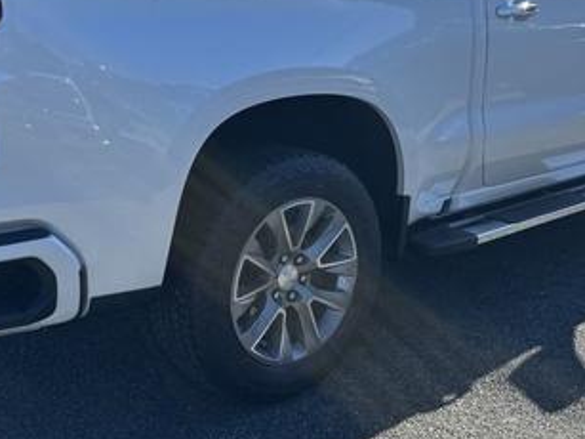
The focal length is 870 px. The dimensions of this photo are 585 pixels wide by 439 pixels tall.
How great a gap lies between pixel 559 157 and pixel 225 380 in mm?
1957

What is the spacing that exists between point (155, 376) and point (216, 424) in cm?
45

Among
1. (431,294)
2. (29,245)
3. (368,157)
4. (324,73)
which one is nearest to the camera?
(29,245)

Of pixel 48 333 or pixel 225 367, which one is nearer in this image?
pixel 225 367

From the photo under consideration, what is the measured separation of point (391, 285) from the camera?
4.24 m

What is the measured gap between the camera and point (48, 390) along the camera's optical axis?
3.27 m

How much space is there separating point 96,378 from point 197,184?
1023 millimetres

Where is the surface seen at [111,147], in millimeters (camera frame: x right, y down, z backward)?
(-507, -201, -2413)

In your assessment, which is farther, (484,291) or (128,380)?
(484,291)

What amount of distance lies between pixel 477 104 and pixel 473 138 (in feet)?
0.46

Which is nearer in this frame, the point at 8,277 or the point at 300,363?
the point at 8,277

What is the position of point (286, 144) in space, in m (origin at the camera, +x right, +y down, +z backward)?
(-0.02, -0.28, -3.17)

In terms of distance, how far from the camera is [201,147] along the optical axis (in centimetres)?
268

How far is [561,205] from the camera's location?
12.8 feet

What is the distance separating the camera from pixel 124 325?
383cm

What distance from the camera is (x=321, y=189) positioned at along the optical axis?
3.00 m

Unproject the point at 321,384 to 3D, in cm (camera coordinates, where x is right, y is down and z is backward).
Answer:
(11, 61, -331)

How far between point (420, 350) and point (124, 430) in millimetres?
1245

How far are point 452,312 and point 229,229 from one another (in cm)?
153

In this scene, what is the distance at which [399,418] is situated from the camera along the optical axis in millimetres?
3083

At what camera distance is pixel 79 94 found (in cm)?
231

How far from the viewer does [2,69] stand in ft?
7.17

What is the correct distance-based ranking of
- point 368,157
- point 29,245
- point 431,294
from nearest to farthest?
point 29,245
point 368,157
point 431,294
